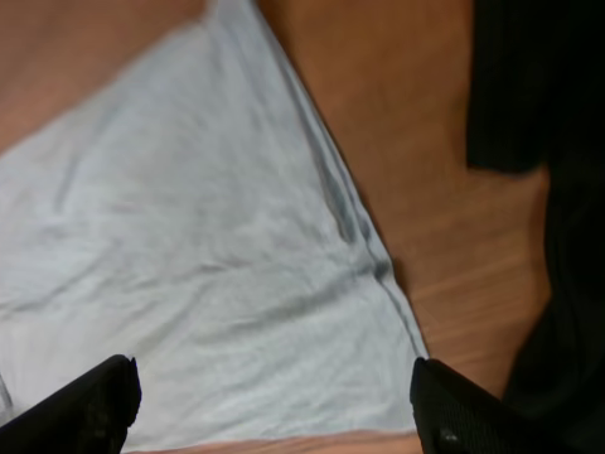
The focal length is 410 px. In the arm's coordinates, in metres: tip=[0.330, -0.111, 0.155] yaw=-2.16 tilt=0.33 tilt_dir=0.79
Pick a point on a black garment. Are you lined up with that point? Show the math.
Black garment: at (576, 98)
Where the gripper would land: (366, 189)
Offset right in the picture ≈ 0.090 m
Offset up in the picture ≈ 0.056 m
Picture right, in the arm's axes = (cos(yaw), sin(yaw)) = (cos(-2.16), sin(-2.16)) = (-0.556, -0.831)
Picture up, in the arm's axes = (-sin(yaw), cos(yaw)) = (0.831, -0.556)
Move = offset right * picture right + offset up * picture up = 0.090 * (-0.556, -0.831) + 0.056 * (0.831, -0.556) = (-0.004, -0.106) m
Target = tip + move = (0.330, -0.111) + (-0.004, -0.106) = (0.326, -0.217) m
Distance to move = sqrt((-0.004)^2 + (-0.106)^2) = 0.106 m
Lined up (within 0.02 m)? 0.106 >= 0.02, so no
